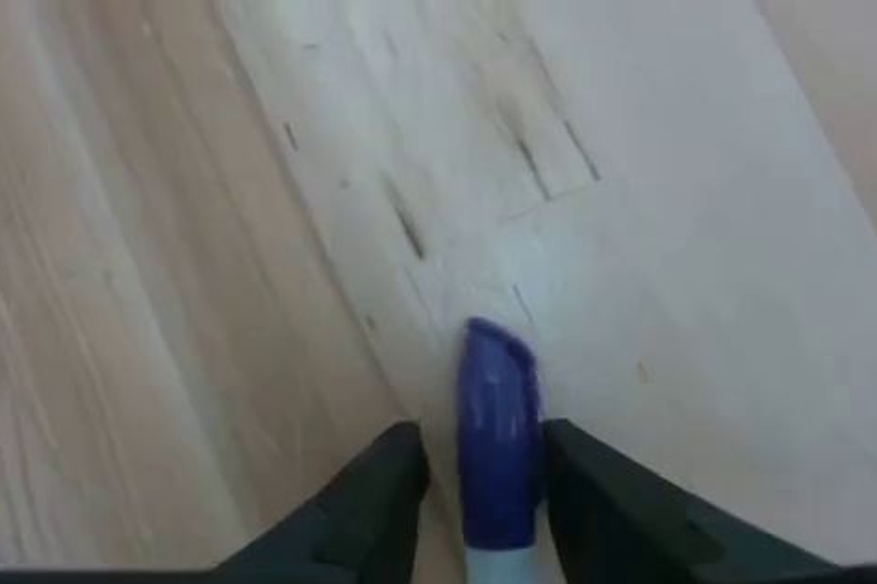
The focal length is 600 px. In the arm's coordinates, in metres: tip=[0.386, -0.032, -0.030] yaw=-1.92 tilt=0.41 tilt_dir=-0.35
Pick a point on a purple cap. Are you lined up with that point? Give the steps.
Purple cap: at (497, 418)
Where the gripper would land: (478, 439)
Error right in the picture ≈ 0.000 m
Error up in the picture ≈ 0.006 m
Picture right, in the arm's axes = (cos(yaw), sin(yaw)) = (cos(-1.92), sin(-1.92)) = (-0.342, -0.940)
Picture up, in the arm's axes = (-sin(yaw), cos(yaw)) = (0.940, -0.342)
Move = error right × picture right + error up × picture up = 0.000 × (-0.342, -0.940) + 0.006 × (0.940, -0.342) = (0.006, -0.002) m
New position = tip + move = (0.386, -0.032) + (0.006, -0.002) = (0.392, -0.034) m
Length of the move = √(0.006² + (-0.002)²) = 0.006 m
Lined up (within 0.02 m)? 0.006 < 0.02, so yes
